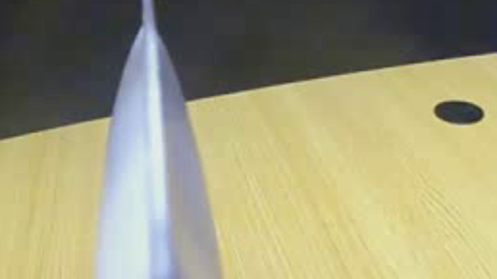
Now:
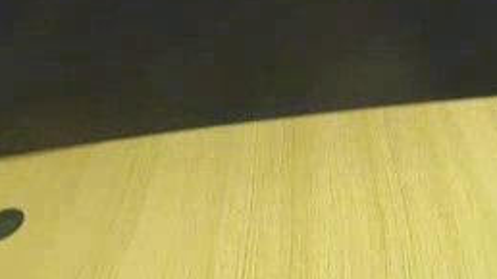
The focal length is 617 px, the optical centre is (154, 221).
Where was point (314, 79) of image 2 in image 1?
out of view
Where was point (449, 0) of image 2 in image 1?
[86, 20]
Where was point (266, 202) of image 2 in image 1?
out of view
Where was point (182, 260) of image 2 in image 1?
out of view
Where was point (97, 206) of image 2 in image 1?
out of view
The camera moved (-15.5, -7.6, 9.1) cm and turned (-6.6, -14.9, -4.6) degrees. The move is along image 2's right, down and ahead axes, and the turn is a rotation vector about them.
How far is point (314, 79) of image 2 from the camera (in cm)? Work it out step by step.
Same point in image 1: out of view, so can't triangulate
Depth ≈ 56.2 cm
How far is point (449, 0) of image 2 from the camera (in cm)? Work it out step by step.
Same point in image 1: (86, 20)
Lens distortion: too large to triangulate
Depth ≈ 46.2 cm
